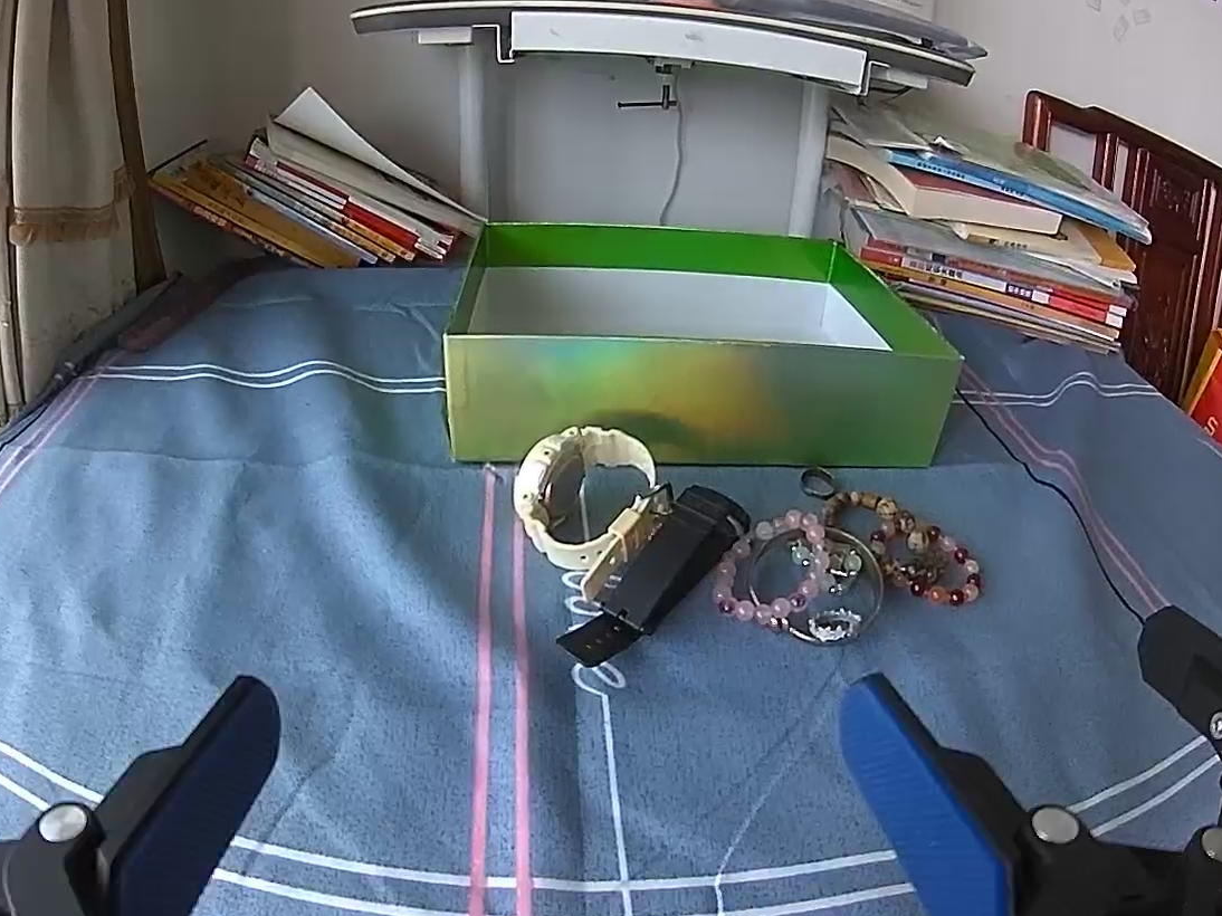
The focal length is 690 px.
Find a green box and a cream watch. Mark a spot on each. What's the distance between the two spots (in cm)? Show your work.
Green box: at (689, 378), depth: about 32.8 cm
Cream watch: at (546, 494), depth: about 30.0 cm
Difference across the image: about 8.9 cm
Depth difference = 32.8 - 30.0 = 2.8 cm
Straight-line distance = sqrt(difference across the image^2 + depth difference^2) = sqrt(8.9^2 + 2.8^2) = 9.3 cm
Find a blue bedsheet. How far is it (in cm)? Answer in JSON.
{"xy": [503, 867], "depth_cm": 18.9}
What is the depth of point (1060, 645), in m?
0.252
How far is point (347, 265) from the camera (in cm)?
59.7
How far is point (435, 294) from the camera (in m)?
0.551
